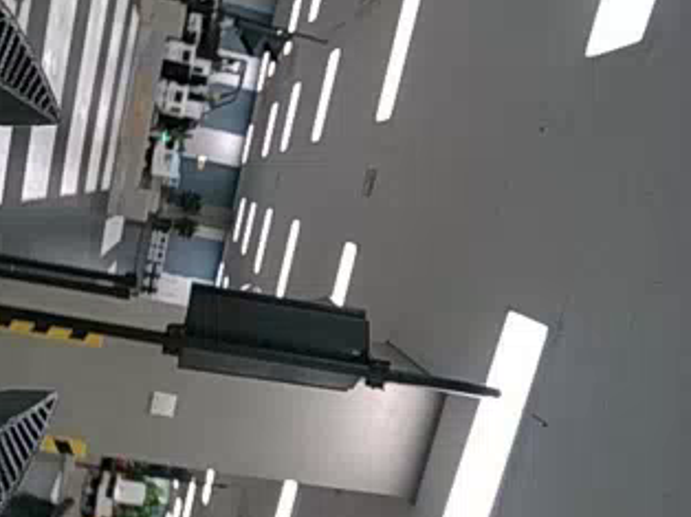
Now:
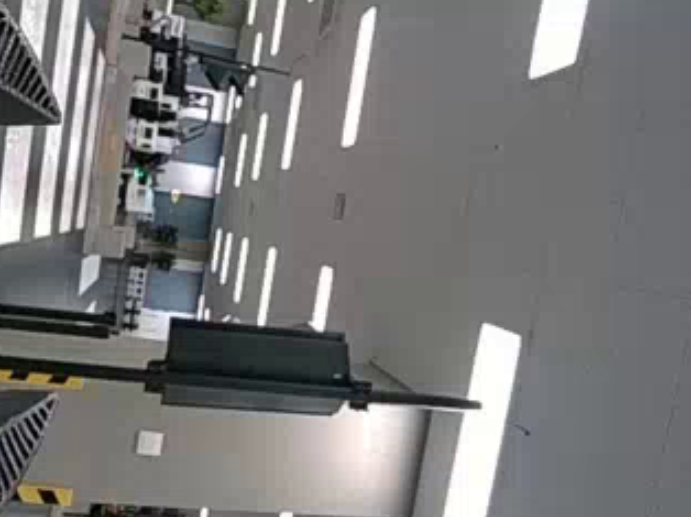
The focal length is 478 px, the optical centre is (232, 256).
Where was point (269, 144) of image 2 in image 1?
[300, 114]
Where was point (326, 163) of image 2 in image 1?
[359, 137]
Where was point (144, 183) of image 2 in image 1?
[171, 148]
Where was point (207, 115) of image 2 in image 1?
[239, 81]
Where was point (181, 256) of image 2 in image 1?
[204, 223]
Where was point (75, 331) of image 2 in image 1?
[96, 289]
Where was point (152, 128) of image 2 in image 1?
[183, 92]
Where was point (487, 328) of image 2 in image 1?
[513, 317]
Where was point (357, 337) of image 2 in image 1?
[378, 316]
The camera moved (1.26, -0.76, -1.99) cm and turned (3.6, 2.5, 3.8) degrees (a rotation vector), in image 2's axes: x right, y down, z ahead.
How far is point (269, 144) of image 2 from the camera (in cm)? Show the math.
Same point in image 1: (300, 114)
Lens distortion: small
With the camera's turn undone = (300, 114) rotated by (-3.6, -2.5, -3.8) degrees = (270, 143)
Disparity in x = 270 - 269 = 1 px, too small to triangulate
Estimated depth ≈ 756.7 cm
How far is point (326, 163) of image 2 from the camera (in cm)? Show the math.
Same point in image 1: (359, 137)
Lens distortion: small
With the camera's turn undone = (359, 137) rotated by (-3.6, -2.5, -3.8) degrees = (328, 162)
Disparity in x = 328 - 326 = 2 px, too small to triangulate
Estimated depth ≈ 478.2 cm
